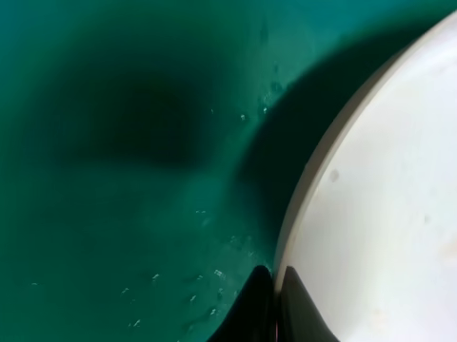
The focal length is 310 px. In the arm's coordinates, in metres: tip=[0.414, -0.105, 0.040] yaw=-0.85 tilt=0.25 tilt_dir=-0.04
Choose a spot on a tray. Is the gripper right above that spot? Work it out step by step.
Tray: at (83, 171)
Going straight down, the gripper lands at: (255, 221)
Gap right in the picture: about -0.065 m
Gap up in the picture: about 0.026 m
Picture right, in the arm's axes = (cos(yaw), sin(yaw)) = (cos(-0.85), sin(-0.85)) = (0.660, -0.751)
Picture up, in the arm's axes = (-sin(yaw), cos(yaw)) = (0.751, 0.660)
Move = gap right * picture right + gap up * picture up = -0.065 * (0.660, -0.751) + 0.026 * (0.751, 0.660) = (-0.023, 0.066) m
Target = tip + move = (0.414, -0.105) + (-0.023, 0.066) = (0.391, -0.039) m
Length of the move = sqrt((-0.023)^2 + 0.066^2) = 0.070 m
Lined up (within 0.02 m)? 0.070 >= 0.02, so no
